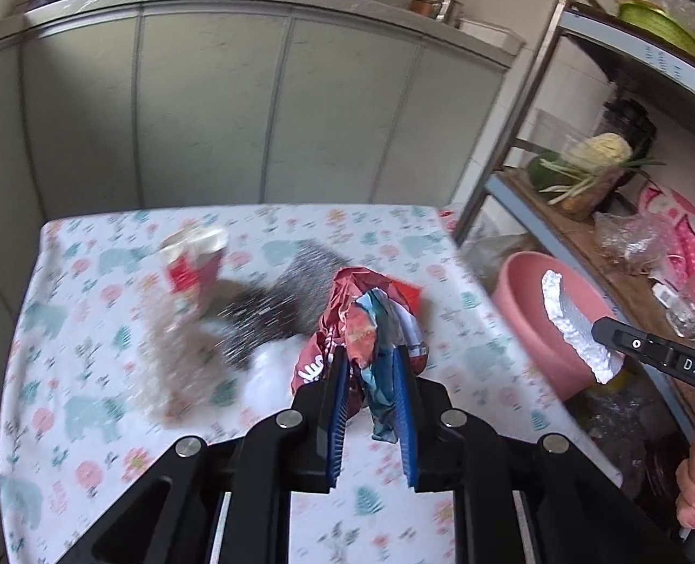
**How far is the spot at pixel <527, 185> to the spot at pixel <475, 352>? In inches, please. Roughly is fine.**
17 in.

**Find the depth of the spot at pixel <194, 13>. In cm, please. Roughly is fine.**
54 cm.

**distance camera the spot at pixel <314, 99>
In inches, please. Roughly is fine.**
33 in.

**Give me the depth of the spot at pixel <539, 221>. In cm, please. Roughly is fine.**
53 cm.

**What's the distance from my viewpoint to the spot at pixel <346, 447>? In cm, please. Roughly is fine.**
22 cm.

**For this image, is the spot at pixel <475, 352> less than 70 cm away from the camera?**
Yes.

